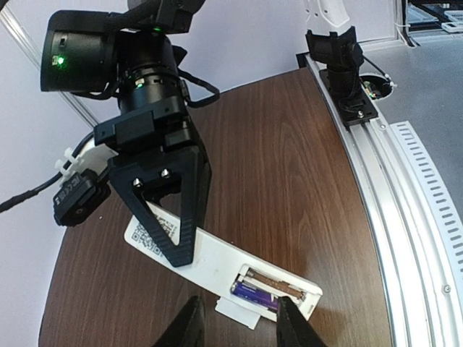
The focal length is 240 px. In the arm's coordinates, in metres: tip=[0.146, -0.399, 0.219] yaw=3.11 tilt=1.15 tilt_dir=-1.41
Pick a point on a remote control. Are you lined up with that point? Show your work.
Remote control: at (217, 256)
Spot straight below the gripper: (307, 329)
Offset right in the image ≈ -0.034 m
Offset up in the image ≈ 0.043 m
Image right, in the arm's axes = (cos(yaw), sin(yaw)) = (cos(3.11), sin(3.11)) = (-1.000, 0.032)
Image up, in the arm's axes = (-sin(yaw), cos(yaw)) = (-0.032, -1.000)
Move = offset right · image right + offset up · image up = -0.034 · (-1.000, 0.032) + 0.043 · (-0.032, -1.000) = (0.033, -0.044) m
Goal = tip + move = (0.146, -0.399) + (0.033, -0.044) = (0.179, -0.443) m
Distance to move = √(0.033² + (-0.044)²) = 0.055 m
Lined up (within 0.02 m)? 0.055 ≥ 0.02, so no
